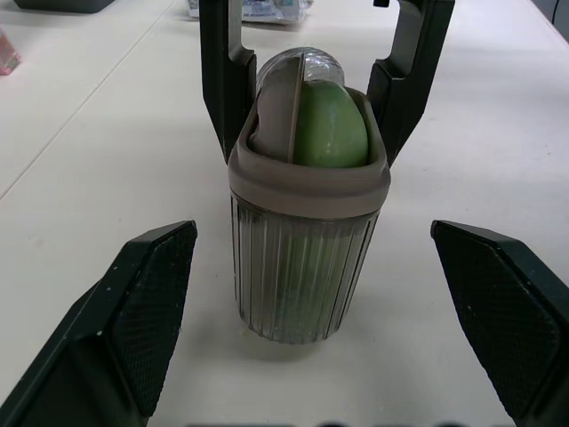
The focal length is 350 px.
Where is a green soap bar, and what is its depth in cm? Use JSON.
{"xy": [331, 140], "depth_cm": 8.4}
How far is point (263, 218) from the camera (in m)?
0.089
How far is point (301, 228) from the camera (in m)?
0.088
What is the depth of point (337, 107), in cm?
8.4
